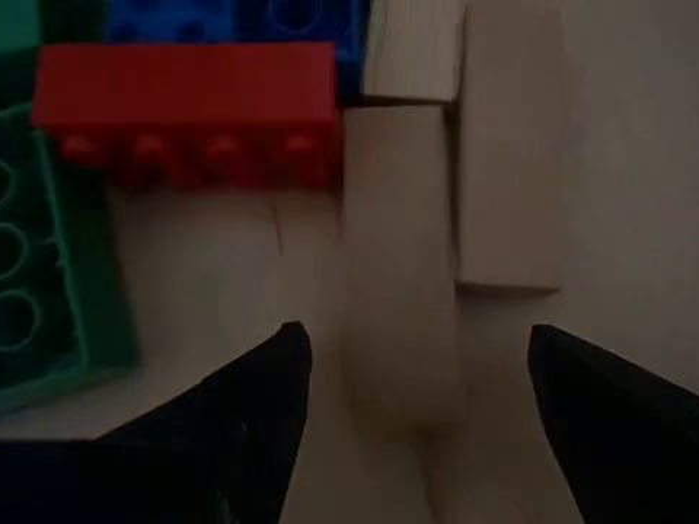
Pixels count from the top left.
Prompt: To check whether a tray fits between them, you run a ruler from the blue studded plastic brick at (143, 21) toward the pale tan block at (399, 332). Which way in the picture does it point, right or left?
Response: right

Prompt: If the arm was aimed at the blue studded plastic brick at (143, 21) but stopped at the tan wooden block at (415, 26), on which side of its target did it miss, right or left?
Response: right

